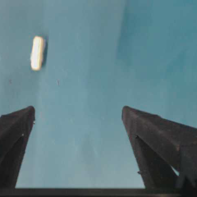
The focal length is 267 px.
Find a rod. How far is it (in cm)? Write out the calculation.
Location: (37, 53)
Endpoints: (35, 70), (40, 36)
Size in pixels = sqrt((40 - 35)^2 + (70 - 36)^2) = 34 px
Physical size: about 2.8 cm
Depth = focal length * physical size / size in pixels = 267 * 2.8 / 34 = 22.0 cm
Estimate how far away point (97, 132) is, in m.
0.229
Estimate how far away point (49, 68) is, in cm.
22.5
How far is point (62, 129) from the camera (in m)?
0.230
